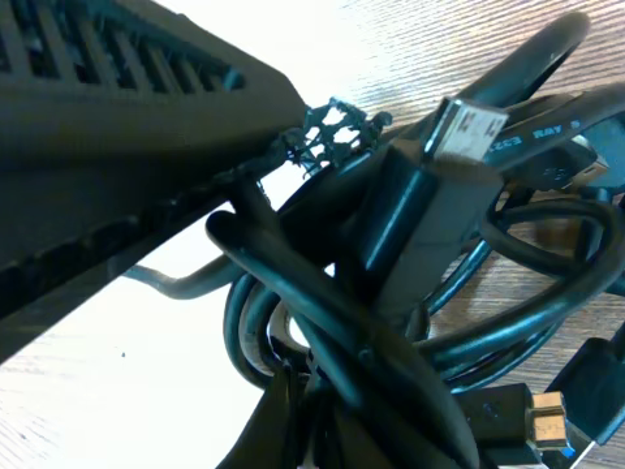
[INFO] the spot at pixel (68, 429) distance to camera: 0.274 meters.
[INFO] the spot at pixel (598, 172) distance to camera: 0.114 meters.
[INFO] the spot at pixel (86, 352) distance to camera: 0.273 meters.
